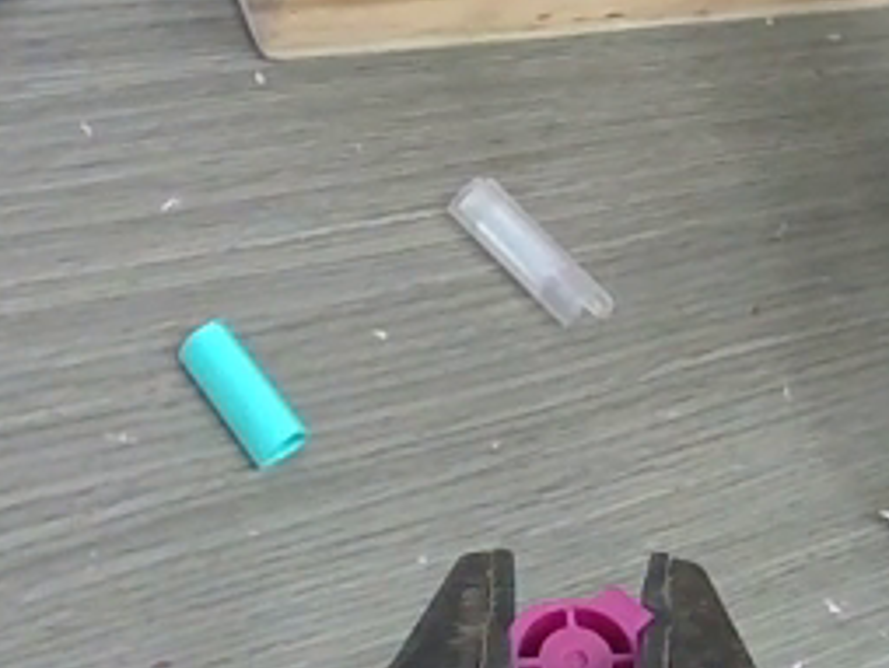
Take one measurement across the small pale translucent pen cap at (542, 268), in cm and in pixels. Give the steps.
Real size ≈ 4.2 cm
Edges: (463, 192), (592, 315)
Apparent size = sqrt((592 - 463)^2 + (315 - 192)^2) = 178 px
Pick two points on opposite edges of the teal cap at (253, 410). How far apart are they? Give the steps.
Real size ≈ 3.1 cm
Edges: (197, 334), (287, 455)
Apparent size = sqrt((287 - 197)^2 + (455 - 334)^2) = 151 px
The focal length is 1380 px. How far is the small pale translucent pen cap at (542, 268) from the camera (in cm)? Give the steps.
Distance = focal length * real size / apparent size = 1380 * 4.2 / 178 = 32.6 cm
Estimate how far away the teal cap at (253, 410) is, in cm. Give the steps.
Distance = focal length * real size / apparent size = 1380 * 3.1 / 151 = 28.3 cm
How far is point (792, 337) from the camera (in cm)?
35.2
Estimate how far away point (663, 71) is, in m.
0.372
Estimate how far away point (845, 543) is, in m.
0.332
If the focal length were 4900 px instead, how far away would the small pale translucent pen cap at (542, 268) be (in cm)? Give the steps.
Distance = focal length * real size / apparent size = 4900 * 4.2 / 178 = 115.6 cm
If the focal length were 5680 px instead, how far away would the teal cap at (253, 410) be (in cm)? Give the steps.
Distance = focal length * real size / apparent size = 5680 * 3.1 / 151 = 116.6 cm
